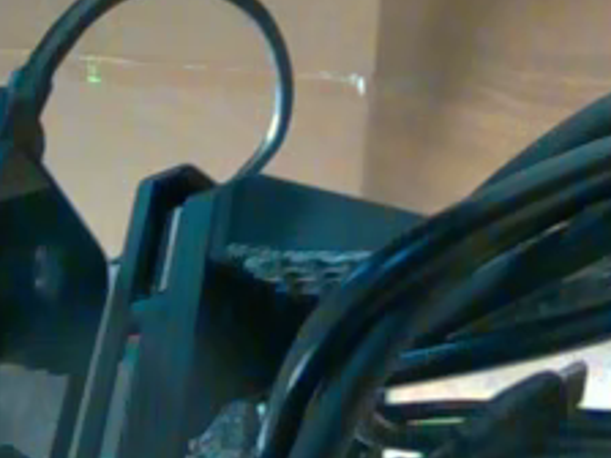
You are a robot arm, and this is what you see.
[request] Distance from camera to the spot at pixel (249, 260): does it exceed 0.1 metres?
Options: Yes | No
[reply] Yes
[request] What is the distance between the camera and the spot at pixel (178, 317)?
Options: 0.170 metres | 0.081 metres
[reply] 0.170 metres
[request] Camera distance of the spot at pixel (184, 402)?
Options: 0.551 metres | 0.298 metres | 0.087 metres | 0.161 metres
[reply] 0.161 metres
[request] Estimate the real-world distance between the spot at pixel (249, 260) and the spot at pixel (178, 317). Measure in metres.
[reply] 0.018 metres
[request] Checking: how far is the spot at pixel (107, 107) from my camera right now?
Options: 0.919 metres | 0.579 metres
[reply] 0.919 metres
